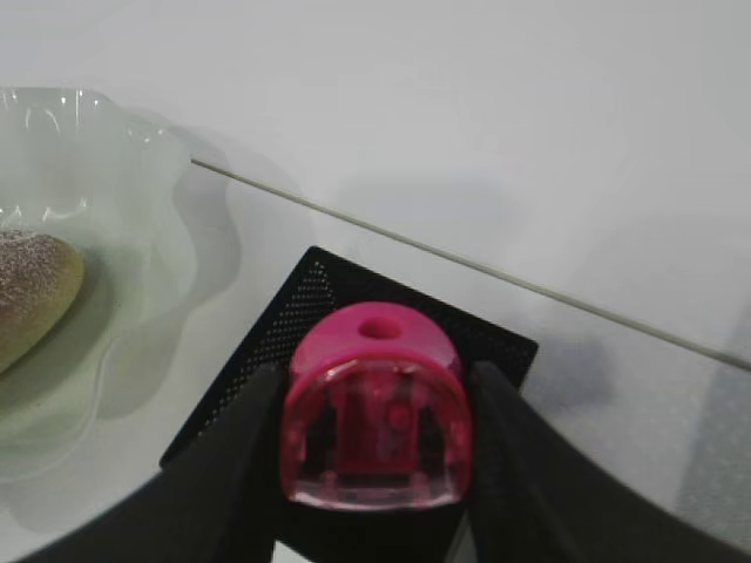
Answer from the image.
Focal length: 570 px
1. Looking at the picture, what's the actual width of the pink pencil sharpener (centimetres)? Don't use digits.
Three centimetres.
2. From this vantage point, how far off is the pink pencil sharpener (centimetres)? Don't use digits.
Ten centimetres.
